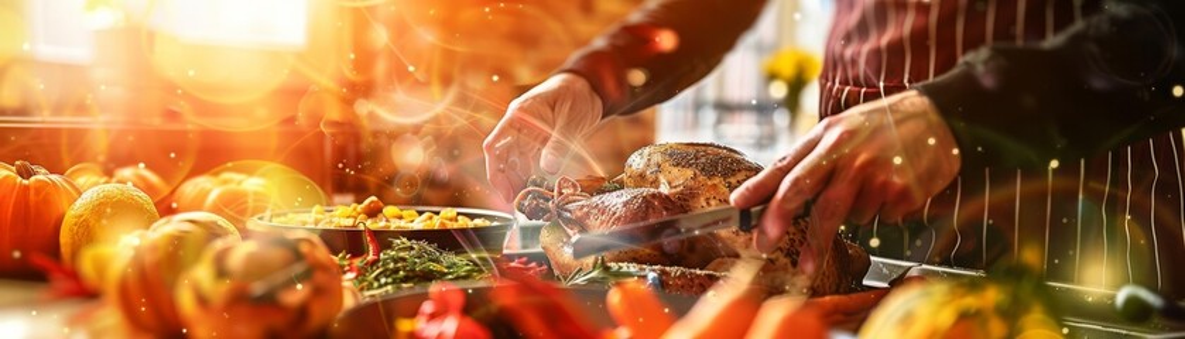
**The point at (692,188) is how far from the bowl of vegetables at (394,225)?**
0.32m

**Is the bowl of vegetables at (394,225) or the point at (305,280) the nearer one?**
the point at (305,280)

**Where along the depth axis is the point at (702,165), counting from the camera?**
1.52m

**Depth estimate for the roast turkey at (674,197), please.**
1.49m

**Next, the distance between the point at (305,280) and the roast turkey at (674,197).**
0.63m

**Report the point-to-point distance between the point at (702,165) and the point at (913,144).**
0.28m

